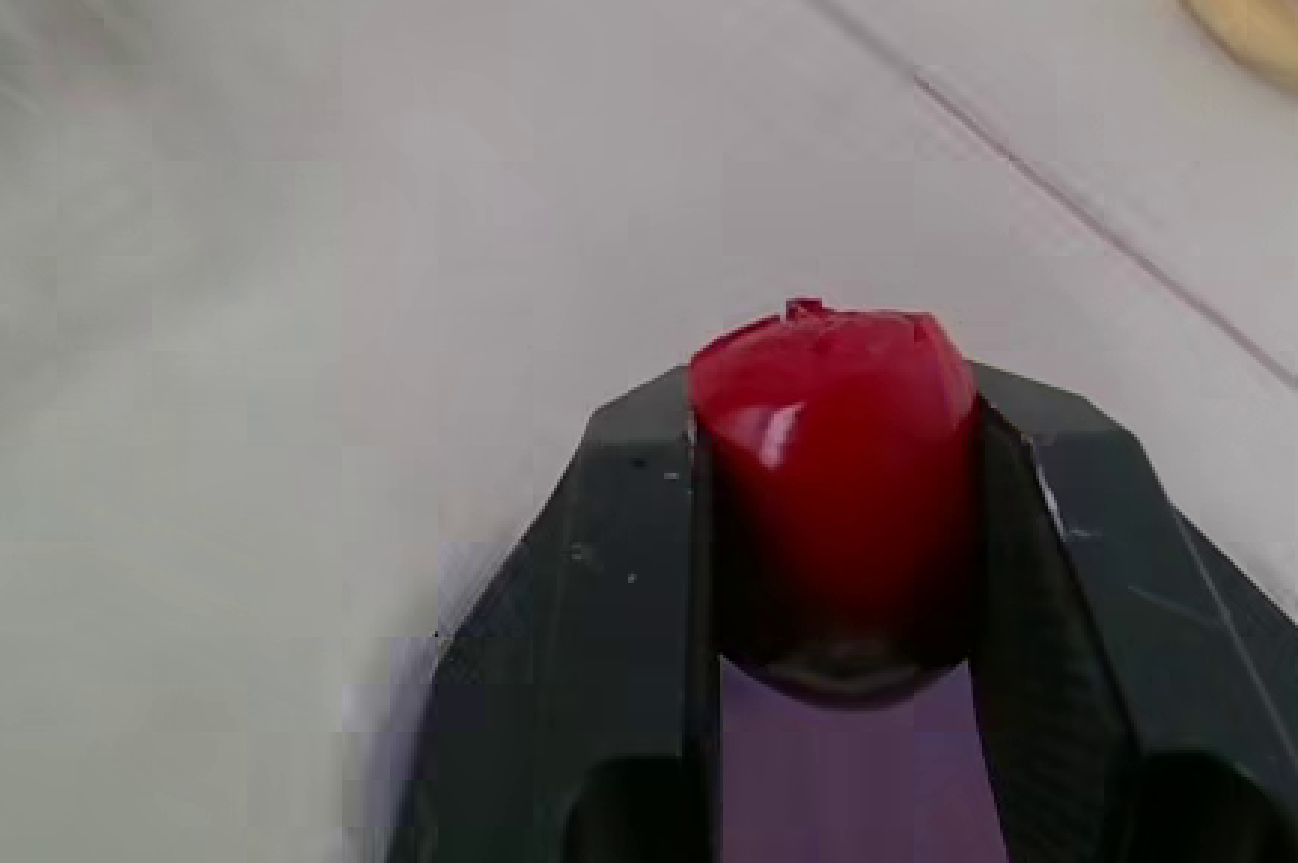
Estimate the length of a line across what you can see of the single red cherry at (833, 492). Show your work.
Actual size ≈ 2.9 cm
Edge pixels: (833, 310), (833, 706)
Size in the image = 706 - 310 = 396 px
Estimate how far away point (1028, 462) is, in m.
0.074
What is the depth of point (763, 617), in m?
0.081
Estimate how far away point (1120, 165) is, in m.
0.298
